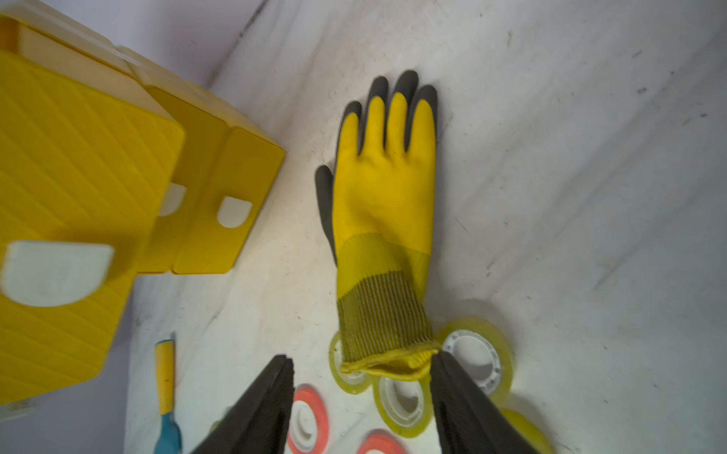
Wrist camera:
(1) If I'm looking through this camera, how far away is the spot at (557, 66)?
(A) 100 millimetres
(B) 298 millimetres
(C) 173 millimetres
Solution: (C) 173 millimetres
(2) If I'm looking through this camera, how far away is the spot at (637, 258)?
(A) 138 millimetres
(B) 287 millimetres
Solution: (A) 138 millimetres
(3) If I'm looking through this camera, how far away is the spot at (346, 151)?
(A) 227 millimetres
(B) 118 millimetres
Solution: (A) 227 millimetres
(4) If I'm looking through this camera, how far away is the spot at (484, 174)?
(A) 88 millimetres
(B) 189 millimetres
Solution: (B) 189 millimetres
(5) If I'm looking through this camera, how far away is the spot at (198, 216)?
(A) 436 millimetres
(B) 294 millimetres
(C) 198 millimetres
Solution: (B) 294 millimetres
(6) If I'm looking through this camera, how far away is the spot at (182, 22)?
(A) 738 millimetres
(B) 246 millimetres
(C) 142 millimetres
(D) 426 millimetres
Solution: (D) 426 millimetres
